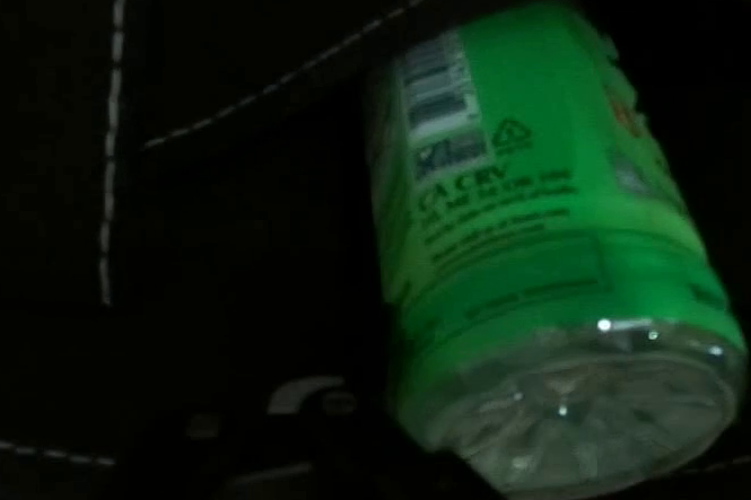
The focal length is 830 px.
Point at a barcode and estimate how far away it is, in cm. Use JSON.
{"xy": [437, 86], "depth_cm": 17.8}
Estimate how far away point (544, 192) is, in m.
0.15
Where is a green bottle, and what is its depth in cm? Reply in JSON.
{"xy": [562, 257], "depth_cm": 14.1}
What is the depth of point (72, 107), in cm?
14.6
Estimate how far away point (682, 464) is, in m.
0.15
